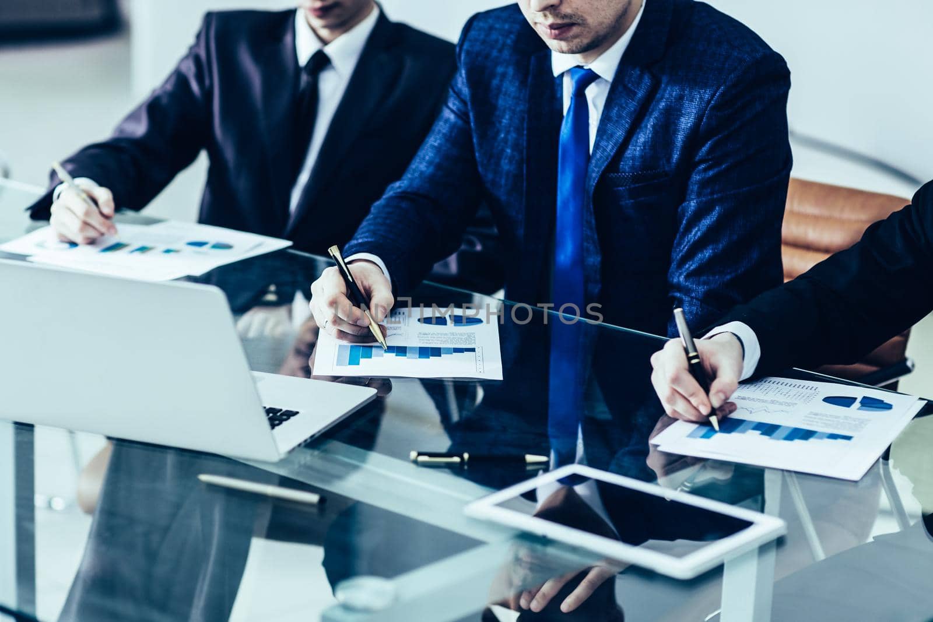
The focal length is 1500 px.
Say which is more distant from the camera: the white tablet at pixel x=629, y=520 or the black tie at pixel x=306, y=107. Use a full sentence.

From the camera's viewpoint, the farther of the white tablet at pixel x=629, y=520 and the black tie at pixel x=306, y=107 is the black tie.

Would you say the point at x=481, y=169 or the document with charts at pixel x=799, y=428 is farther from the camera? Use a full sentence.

When the point at x=481, y=169 and the document with charts at pixel x=799, y=428 are compared by camera distance, the farther is the point at x=481, y=169.

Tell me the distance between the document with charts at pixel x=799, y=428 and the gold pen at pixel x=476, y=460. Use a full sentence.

Measured point to point, the document with charts at pixel x=799, y=428 and the gold pen at pixel x=476, y=460 are 0.32 m apart.

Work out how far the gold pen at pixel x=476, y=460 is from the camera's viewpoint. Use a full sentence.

Seen from the camera, the gold pen at pixel x=476, y=460 lies at a depth of 1.41 m.

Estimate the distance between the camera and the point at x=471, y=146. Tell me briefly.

The depth of the point at x=471, y=146 is 2.16 m.

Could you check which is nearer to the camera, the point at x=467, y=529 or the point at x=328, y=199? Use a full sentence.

From the camera's viewpoint, the closer of the point at x=467, y=529 and the point at x=328, y=199 is the point at x=467, y=529.

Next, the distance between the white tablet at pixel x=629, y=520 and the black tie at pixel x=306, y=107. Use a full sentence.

A string stretched from the white tablet at pixel x=629, y=520 to the black tie at pixel x=306, y=107 would measure 1.39 m.

